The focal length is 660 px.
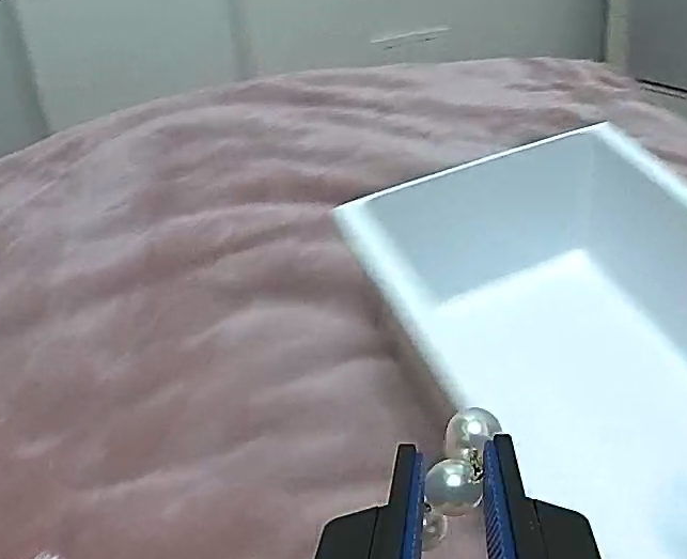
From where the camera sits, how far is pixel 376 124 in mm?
569

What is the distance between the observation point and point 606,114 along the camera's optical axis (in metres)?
0.529

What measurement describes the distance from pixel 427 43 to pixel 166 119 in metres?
0.877

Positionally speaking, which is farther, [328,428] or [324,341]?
[324,341]

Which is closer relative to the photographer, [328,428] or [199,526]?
[199,526]

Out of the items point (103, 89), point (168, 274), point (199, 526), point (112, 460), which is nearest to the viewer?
point (199, 526)

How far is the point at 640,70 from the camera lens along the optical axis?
1645mm

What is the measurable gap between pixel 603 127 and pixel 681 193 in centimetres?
8.0

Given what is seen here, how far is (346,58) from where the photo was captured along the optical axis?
4.363ft

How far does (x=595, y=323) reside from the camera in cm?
39.1

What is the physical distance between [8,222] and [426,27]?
1038 millimetres

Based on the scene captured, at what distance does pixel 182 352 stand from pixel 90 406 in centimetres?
7.0

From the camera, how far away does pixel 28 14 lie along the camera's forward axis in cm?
99.1

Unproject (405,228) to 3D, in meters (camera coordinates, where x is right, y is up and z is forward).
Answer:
(0.035, 0.029, 0.374)

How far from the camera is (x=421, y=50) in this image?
53.70 inches

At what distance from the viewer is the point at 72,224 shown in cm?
52.4

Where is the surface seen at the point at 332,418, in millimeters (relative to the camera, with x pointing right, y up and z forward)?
(-7, -78, 367)

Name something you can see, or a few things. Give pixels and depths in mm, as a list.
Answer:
- pink plush bedspread (62, 330): 439 mm
- empty white rectangular box (650, 352): 368 mm
